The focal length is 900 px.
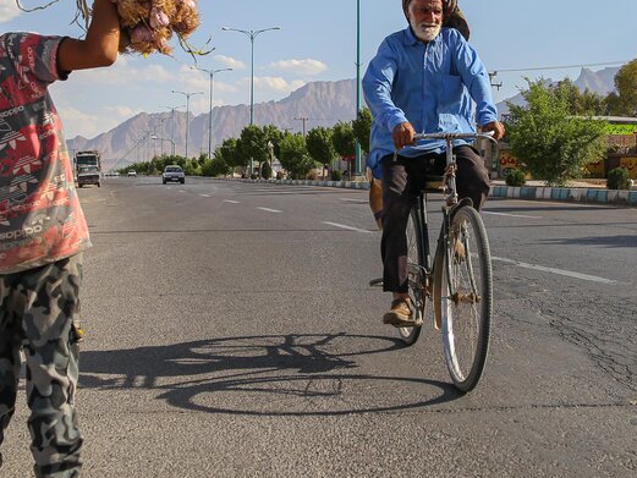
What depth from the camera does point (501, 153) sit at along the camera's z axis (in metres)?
62.0

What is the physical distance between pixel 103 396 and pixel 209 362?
82 cm

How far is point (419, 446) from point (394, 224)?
4.89ft

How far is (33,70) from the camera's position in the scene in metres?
2.46

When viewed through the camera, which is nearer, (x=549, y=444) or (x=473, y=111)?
(x=549, y=444)

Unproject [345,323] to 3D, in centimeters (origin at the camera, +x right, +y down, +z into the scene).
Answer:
(17, 54, 594)

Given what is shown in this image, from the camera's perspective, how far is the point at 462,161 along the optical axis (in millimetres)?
4541

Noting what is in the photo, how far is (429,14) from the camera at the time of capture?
467cm

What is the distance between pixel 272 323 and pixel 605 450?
294 centimetres

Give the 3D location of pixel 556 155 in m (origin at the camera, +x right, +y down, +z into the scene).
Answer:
(9.78, -3.45, 37.79)

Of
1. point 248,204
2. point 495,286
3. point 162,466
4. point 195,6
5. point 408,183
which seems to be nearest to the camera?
point 195,6

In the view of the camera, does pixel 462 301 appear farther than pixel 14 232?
Yes

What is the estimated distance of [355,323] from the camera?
5.94m

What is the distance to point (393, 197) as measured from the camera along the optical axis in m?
4.64

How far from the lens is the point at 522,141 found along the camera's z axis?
3813 centimetres

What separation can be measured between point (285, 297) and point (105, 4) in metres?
4.82

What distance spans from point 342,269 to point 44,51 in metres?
6.46

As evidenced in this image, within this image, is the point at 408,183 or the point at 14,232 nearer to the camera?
the point at 14,232

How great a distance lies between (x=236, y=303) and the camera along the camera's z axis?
684cm

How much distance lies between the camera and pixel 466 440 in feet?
11.4

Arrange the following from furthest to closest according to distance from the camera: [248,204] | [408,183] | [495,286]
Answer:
[248,204] > [495,286] > [408,183]

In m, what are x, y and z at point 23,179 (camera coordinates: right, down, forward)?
(-0.84, -0.17, 2.53)

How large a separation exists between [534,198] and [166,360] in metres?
29.3
